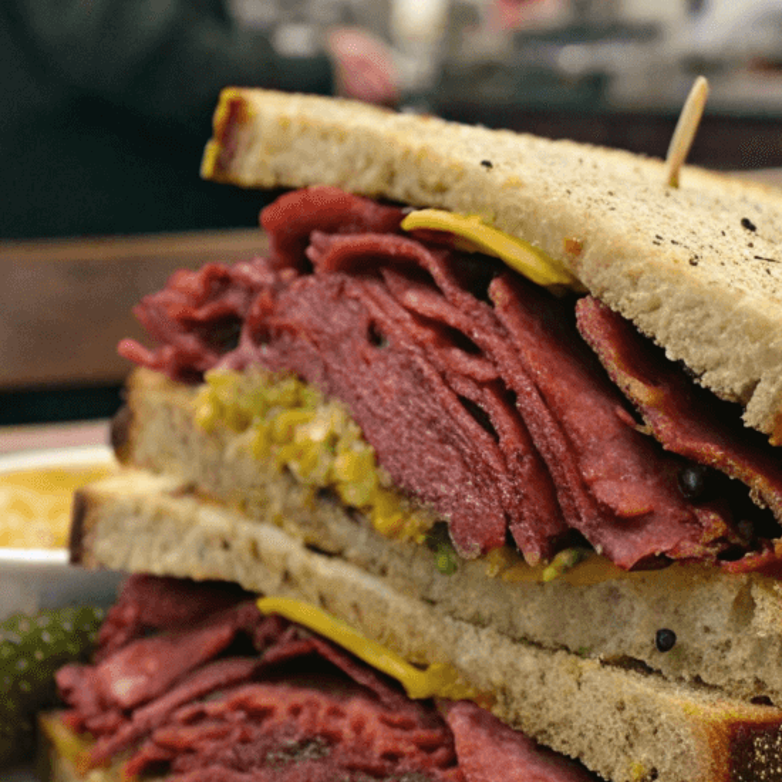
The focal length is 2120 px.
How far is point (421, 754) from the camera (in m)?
0.32
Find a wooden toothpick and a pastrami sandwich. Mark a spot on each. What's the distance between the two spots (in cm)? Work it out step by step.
Wooden toothpick: at (686, 130), depth ~ 33.2 cm
Pastrami sandwich: at (516, 579), depth ~ 31.2 cm
Difference in the image plane ~ 7.5 cm
Depth difference = 33.2 - 31.2 = 2.0 cm
Straight-line distance = sqrt(difference in the image plane**2 + depth difference**2) = sqrt(7.5**2 + 2.0**2) = 7.8 cm
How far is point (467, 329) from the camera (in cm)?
31.4
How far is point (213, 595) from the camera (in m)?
0.37
